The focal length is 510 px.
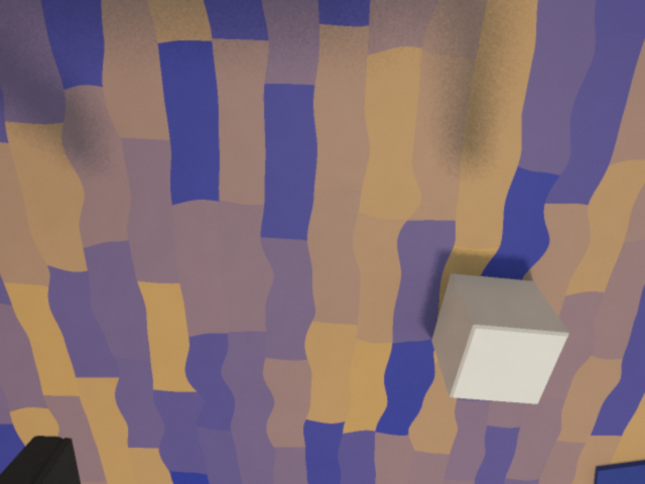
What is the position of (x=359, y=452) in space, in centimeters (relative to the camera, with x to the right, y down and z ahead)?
(1.7, 9.8, 23.8)

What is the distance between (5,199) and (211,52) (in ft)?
0.290

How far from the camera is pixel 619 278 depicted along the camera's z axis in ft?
0.636

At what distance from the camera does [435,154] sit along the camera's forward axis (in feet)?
0.554

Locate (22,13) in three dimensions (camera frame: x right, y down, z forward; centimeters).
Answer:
(-8.6, -6.5, 14.7)

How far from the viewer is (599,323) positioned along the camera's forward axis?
20.4cm

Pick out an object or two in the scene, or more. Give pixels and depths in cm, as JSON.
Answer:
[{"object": "block", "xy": [497, 339], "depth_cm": 16.6}]

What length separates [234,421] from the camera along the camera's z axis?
8.95 inches

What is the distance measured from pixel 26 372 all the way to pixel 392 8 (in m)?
0.198

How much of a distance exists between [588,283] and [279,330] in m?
0.120

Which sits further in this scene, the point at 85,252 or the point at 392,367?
the point at 392,367

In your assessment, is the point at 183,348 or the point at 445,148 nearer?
the point at 445,148

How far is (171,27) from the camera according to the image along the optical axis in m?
0.149

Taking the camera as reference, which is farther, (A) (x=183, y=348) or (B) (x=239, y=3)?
(A) (x=183, y=348)

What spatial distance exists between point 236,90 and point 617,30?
11.5cm

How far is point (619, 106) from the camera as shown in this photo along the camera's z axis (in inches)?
6.38

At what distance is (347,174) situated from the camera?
0.172 m

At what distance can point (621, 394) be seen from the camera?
223 millimetres
